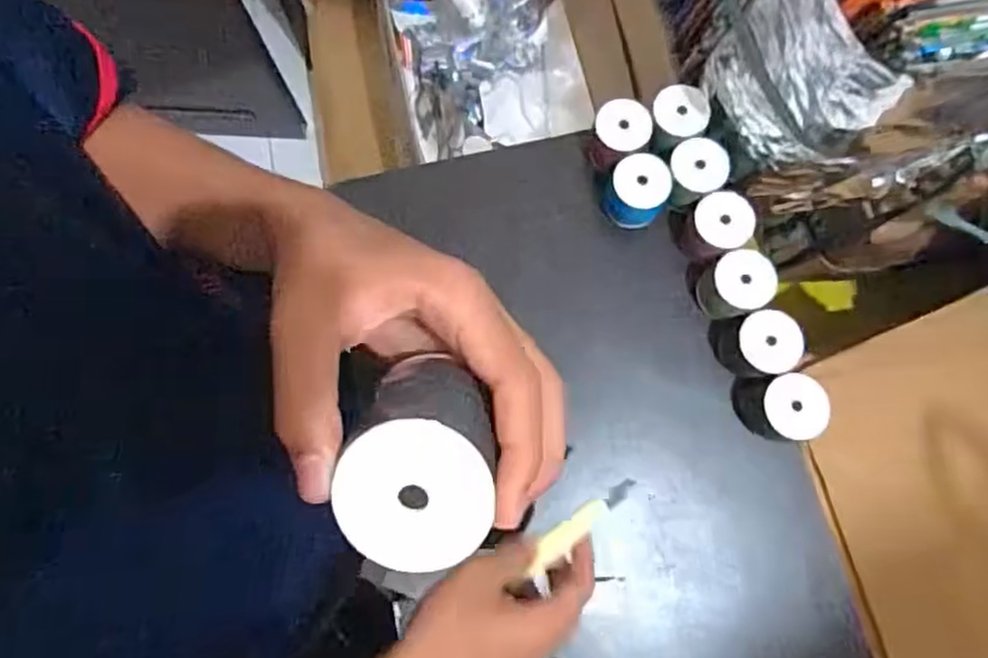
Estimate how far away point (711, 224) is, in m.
0.661
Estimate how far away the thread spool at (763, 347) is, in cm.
65.6
